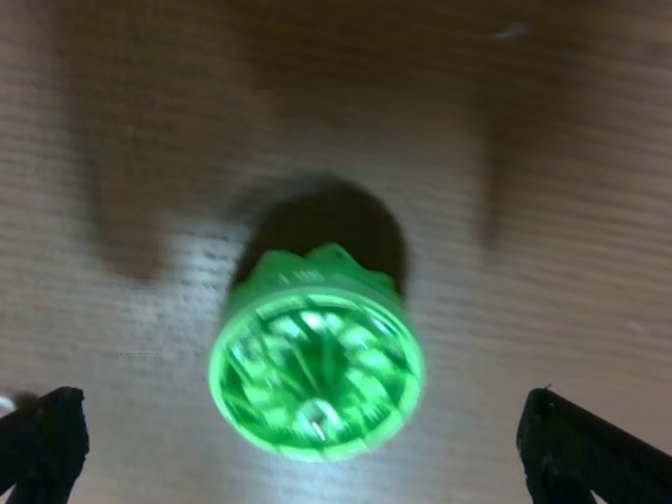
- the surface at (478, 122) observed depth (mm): 107
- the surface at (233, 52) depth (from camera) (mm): 95
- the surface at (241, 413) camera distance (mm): 107
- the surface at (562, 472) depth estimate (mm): 85
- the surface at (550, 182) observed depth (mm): 115
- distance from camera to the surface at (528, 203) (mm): 116
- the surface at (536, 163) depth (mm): 112
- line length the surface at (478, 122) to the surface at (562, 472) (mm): 73
